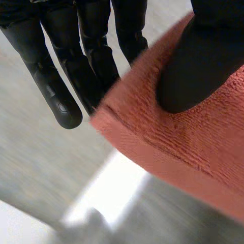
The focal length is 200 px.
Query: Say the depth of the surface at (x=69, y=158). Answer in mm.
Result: Approximately 596 millimetres.
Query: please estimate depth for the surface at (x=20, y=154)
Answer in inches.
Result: I'd say 21.9 inches.
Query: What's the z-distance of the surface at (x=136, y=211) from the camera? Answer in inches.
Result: Looks like 13.4 inches.
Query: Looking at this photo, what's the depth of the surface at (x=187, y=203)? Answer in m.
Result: It's 0.262 metres away.
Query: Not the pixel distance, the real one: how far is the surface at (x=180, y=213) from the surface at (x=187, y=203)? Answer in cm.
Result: I get 1.7 centimetres.
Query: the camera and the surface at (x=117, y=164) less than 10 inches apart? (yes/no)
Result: no
